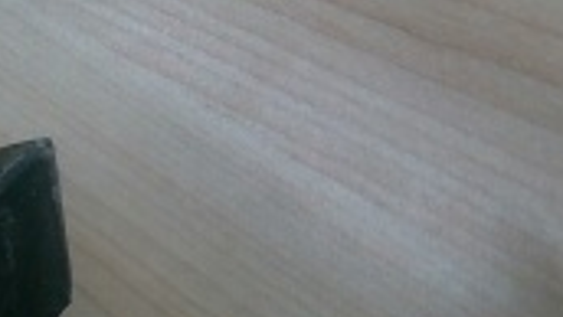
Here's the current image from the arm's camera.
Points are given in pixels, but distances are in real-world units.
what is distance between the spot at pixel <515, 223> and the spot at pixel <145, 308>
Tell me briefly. About 6.4 centimetres, straight-line.
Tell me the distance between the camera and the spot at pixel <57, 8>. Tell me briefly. It's 13.4 centimetres away.
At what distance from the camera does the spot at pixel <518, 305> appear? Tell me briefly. The spot at pixel <518, 305> sits about 11.9 centimetres away.
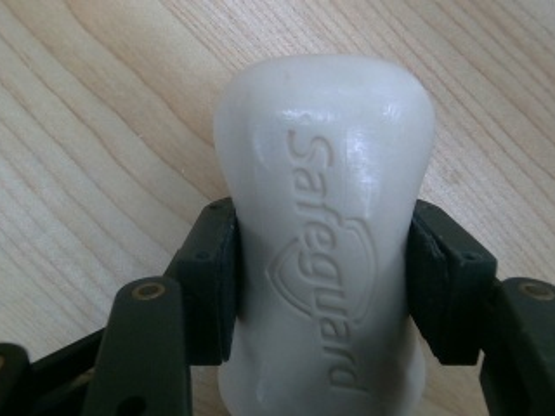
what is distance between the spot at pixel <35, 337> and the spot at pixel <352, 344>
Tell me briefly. About 9.7 centimetres, straight-line.
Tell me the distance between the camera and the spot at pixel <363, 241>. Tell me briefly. It's 7.2 centimetres away.
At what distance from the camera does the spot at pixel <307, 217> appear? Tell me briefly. The spot at pixel <307, 217> sits about 7.1 centimetres away.
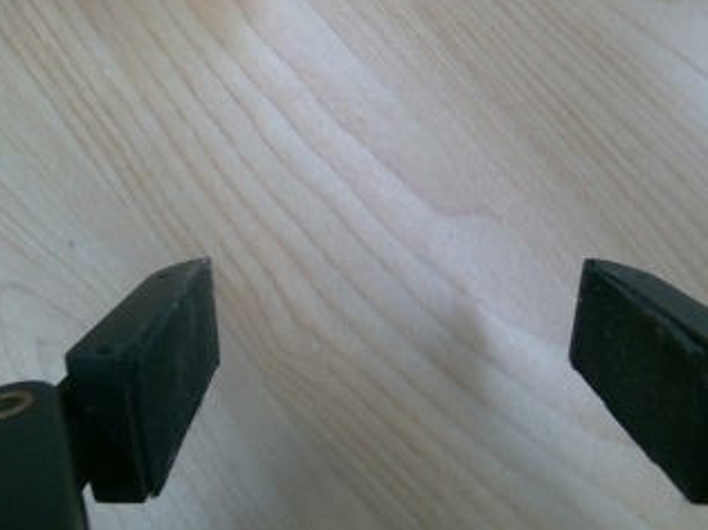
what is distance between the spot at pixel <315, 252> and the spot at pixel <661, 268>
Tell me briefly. About 10.4 centimetres, straight-line.
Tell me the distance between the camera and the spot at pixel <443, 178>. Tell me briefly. It's 15.0 centimetres away.
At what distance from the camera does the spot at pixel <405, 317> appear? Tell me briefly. The spot at pixel <405, 317> sits about 14.5 centimetres away.
